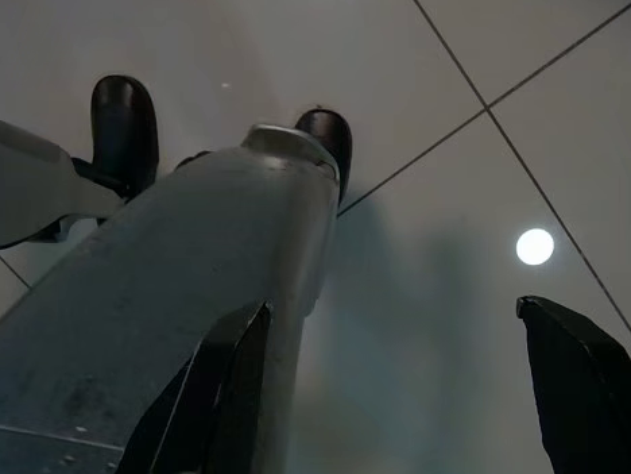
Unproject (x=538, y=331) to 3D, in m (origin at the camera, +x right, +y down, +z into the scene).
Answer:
(0.044, 0.019, 0.105)

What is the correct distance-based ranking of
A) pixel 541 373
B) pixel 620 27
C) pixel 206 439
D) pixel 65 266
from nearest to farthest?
pixel 206 439 < pixel 541 373 < pixel 65 266 < pixel 620 27

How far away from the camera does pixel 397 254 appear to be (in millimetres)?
578

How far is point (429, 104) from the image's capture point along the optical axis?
21.75 inches

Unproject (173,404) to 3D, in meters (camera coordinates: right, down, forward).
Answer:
(-0.021, 0.025, 0.084)

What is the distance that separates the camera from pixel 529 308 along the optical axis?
11.1 cm

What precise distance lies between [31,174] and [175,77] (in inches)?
9.58

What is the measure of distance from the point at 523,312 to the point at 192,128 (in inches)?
20.52

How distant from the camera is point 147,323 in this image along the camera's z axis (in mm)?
118

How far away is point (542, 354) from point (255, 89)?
19.83 inches

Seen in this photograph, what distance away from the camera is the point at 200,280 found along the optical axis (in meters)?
0.134

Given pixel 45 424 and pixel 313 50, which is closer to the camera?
pixel 45 424

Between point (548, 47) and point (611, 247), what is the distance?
0.220 metres

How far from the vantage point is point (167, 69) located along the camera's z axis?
576mm

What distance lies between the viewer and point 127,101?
1.869ft

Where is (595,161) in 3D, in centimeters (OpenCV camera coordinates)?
(29.1, -7.9, 54.9)

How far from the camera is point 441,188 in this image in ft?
1.848

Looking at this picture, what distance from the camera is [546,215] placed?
564 mm

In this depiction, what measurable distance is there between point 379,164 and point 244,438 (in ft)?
1.624

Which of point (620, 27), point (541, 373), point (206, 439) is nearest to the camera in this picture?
point (206, 439)

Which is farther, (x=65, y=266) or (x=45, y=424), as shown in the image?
(x=65, y=266)

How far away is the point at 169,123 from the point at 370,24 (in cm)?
23.4
